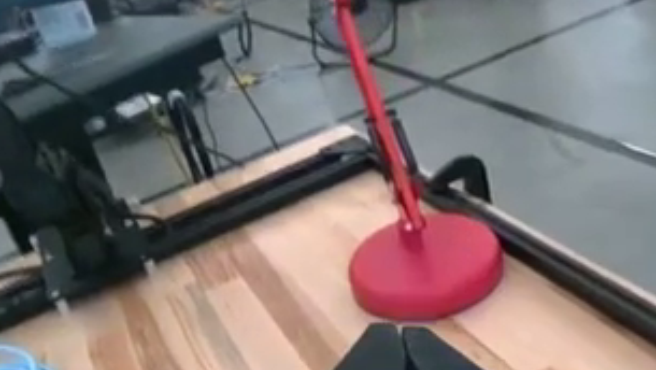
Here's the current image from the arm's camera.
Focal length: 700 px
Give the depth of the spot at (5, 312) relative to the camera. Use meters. 0.773 meters
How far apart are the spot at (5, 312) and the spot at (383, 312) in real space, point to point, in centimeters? 43.9 centimeters
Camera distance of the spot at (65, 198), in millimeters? 772 millimeters
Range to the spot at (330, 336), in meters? 0.622 meters
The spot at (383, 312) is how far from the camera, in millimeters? 623 millimeters
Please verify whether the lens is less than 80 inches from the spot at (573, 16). No
